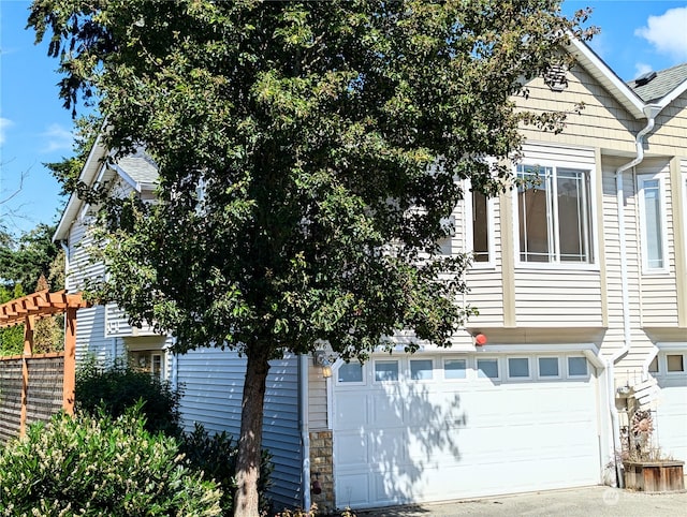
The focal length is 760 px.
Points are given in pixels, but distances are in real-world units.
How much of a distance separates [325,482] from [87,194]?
212 inches

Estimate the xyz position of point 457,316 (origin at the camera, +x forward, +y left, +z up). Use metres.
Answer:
(8.49, -1.27, -0.65)

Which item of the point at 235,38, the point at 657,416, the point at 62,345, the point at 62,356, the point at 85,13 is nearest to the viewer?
the point at 235,38

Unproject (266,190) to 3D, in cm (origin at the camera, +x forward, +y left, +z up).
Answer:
(732, 74, 65)

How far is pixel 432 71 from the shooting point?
300 inches

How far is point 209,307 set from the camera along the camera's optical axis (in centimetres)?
735

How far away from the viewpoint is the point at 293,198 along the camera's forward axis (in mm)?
7195

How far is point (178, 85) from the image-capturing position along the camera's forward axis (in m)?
7.05

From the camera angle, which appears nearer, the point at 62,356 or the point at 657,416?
the point at 62,356

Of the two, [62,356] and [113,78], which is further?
[62,356]

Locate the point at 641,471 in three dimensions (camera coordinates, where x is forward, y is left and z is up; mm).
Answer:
(12500, -4876, -3488)

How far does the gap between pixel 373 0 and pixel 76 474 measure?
5527 mm

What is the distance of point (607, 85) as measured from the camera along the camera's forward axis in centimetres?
1338

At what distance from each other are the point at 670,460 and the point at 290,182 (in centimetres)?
917

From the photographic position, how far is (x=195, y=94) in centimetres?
700

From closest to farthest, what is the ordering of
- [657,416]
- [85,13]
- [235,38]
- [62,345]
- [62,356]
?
[235,38]
[85,13]
[62,356]
[657,416]
[62,345]

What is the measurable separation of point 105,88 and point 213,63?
1077 millimetres

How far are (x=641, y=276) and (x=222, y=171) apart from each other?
9.24m

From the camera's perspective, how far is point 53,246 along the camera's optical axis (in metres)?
30.4

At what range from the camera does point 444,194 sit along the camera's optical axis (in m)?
8.68

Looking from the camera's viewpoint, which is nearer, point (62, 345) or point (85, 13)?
point (85, 13)

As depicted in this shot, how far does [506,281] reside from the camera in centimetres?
1223

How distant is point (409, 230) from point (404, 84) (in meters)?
1.92
